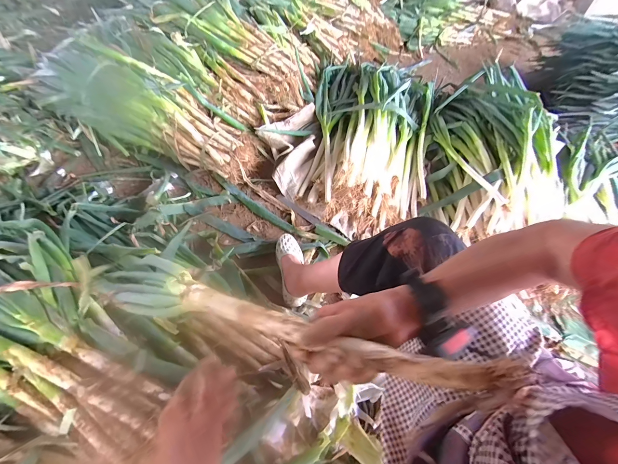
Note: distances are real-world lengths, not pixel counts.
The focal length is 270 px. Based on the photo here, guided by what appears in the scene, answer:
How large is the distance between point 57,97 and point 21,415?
1108 mm

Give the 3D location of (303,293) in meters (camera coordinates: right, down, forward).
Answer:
(-0.014, 0.171, 0.756)

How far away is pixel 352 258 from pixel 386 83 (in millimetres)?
999

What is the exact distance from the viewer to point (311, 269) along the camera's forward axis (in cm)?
72.5

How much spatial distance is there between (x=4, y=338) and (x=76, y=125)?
3.018 feet

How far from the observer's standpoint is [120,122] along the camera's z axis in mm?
1048

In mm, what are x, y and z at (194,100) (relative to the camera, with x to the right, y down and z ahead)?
(-474, -544, 1114)

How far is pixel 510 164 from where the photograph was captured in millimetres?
926

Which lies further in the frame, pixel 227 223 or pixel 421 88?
pixel 421 88

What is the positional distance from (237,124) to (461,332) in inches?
43.79

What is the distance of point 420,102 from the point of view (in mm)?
1276

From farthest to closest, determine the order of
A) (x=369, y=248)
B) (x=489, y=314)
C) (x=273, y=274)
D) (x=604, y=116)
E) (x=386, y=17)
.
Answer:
(x=386, y=17) > (x=604, y=116) > (x=273, y=274) > (x=369, y=248) > (x=489, y=314)

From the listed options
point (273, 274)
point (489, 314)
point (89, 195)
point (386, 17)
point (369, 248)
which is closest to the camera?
point (489, 314)

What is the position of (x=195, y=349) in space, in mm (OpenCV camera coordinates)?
(-296, 306, 704)

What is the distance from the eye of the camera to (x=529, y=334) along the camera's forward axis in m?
0.419

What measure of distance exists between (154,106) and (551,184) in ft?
4.715

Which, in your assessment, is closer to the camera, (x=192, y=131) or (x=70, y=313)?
(x=70, y=313)

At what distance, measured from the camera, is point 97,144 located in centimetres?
110.3

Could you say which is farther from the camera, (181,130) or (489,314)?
(181,130)

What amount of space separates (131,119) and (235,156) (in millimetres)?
424

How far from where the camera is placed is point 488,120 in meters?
1.047

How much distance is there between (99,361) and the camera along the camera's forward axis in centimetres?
58.9

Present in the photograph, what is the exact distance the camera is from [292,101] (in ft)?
4.160
